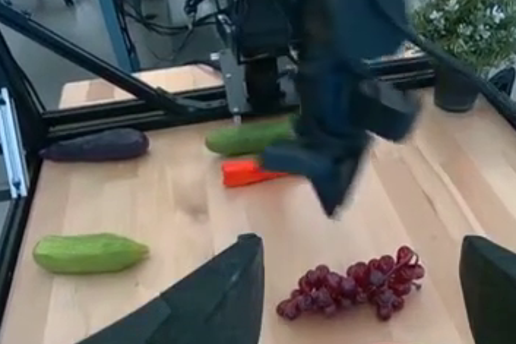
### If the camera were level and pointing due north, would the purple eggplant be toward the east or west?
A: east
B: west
B: west

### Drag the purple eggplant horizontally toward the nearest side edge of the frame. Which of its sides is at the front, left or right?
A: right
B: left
B: left

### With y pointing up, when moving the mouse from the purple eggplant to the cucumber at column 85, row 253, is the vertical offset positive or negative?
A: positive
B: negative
B: negative

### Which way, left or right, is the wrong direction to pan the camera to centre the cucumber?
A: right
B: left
A: right

